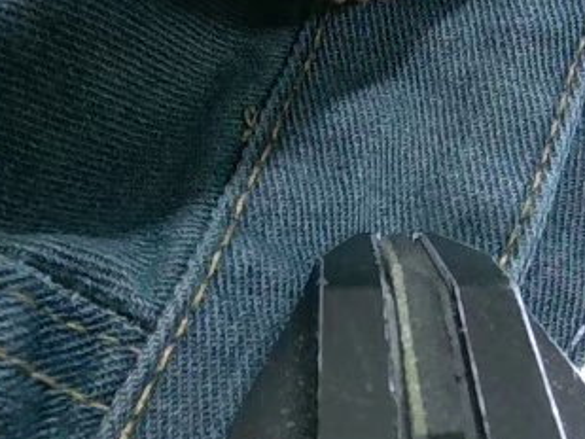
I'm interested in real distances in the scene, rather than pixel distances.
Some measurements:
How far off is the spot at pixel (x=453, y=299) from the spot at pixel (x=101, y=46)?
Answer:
4.9 cm
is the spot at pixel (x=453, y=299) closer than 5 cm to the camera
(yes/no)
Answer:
no
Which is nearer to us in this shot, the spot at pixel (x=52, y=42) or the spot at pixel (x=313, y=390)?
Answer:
the spot at pixel (x=313, y=390)
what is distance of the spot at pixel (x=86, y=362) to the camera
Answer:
8.3 cm
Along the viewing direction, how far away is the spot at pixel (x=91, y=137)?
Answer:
9.0 cm
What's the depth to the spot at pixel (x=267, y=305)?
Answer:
9.0 cm
